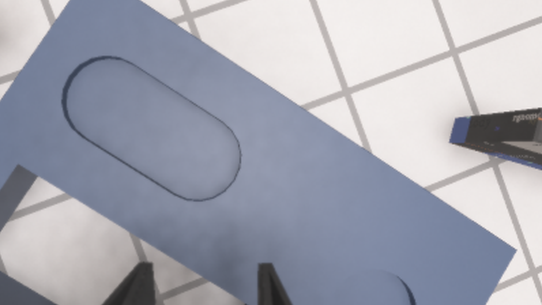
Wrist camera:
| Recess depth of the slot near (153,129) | 5 mm |
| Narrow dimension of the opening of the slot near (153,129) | 29 mm |
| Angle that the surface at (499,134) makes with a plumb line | 0 deg |
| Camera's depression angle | 81 deg |
